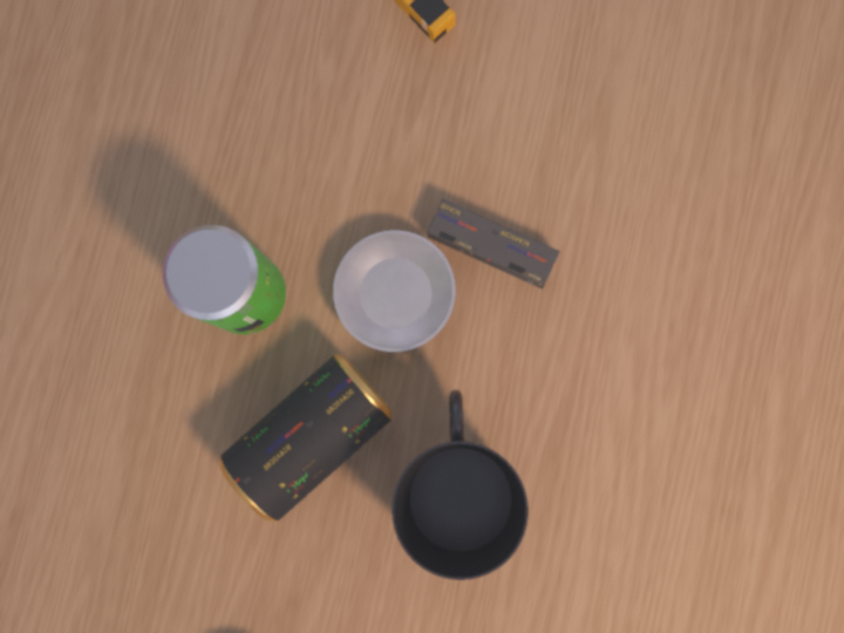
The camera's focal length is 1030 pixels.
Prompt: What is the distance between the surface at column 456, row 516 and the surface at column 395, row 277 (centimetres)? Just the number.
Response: 19.2

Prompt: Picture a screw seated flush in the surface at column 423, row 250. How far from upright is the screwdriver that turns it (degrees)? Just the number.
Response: 49

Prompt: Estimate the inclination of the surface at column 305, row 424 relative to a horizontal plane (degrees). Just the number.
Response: 8

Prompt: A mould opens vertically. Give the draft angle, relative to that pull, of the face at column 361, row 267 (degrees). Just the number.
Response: 47

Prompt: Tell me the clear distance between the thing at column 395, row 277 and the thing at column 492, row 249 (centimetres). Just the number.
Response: 0.5

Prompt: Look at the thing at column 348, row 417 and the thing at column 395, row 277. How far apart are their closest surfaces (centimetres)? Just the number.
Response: 1.6

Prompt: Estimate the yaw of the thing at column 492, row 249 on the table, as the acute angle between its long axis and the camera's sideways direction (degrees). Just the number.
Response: 25

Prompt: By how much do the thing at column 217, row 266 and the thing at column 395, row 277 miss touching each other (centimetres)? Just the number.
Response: 4.0

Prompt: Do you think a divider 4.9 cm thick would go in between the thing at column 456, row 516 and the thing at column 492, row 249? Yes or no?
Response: Yes

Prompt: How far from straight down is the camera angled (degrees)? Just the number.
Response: 7

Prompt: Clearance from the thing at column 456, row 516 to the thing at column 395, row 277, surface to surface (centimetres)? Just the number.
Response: 4.9

